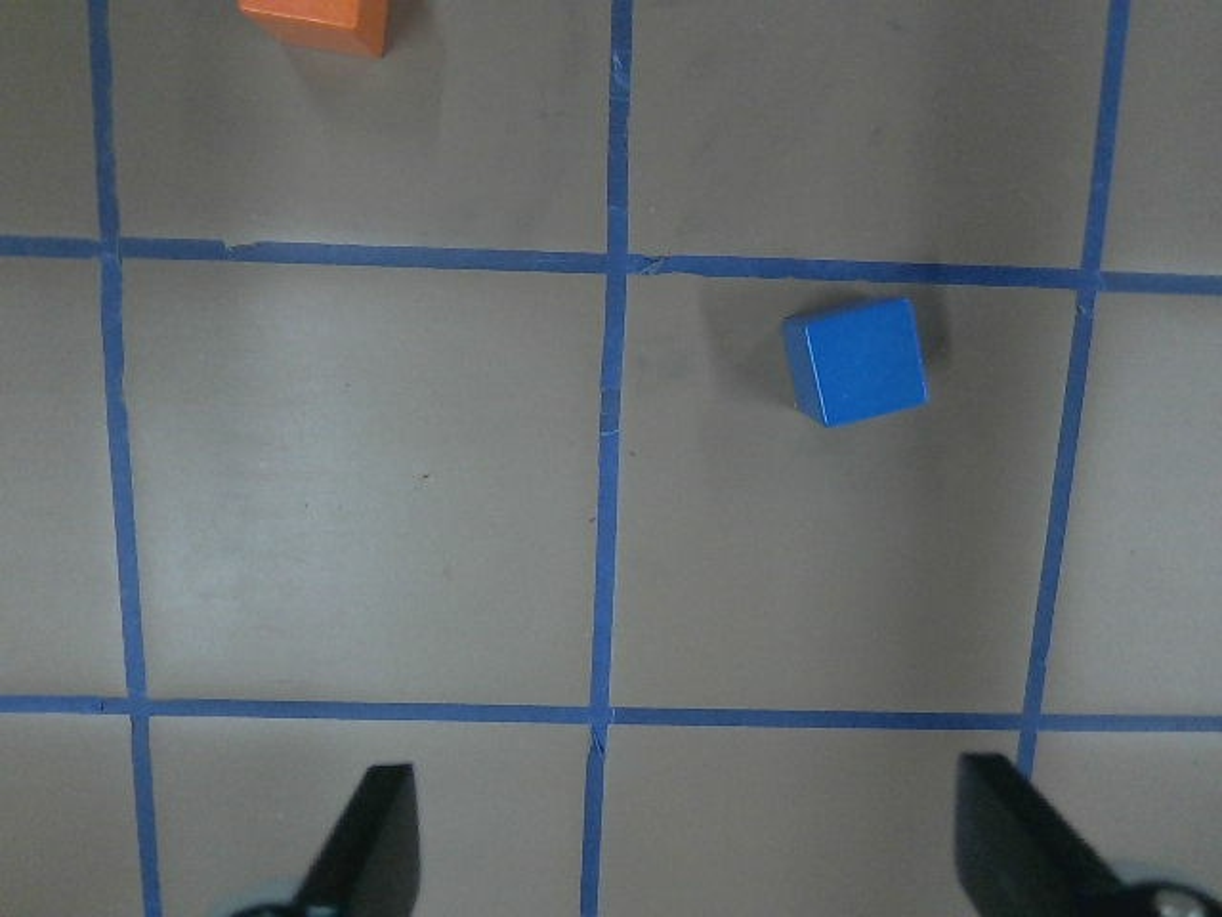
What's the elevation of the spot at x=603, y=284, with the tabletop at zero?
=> It's 0.0 cm up.
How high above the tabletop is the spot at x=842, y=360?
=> It's 4.9 cm up.
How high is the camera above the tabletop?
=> The camera is at 44.6 cm.
